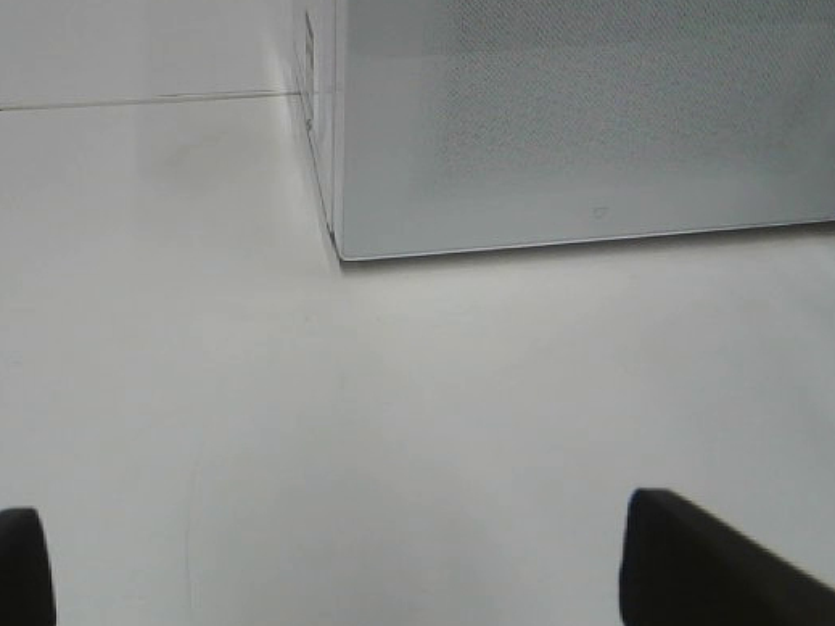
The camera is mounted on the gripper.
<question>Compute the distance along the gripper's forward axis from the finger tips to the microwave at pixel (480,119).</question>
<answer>37.5 centimetres.</answer>
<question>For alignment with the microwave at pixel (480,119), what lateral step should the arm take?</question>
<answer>Right 9.3 centimetres.</answer>
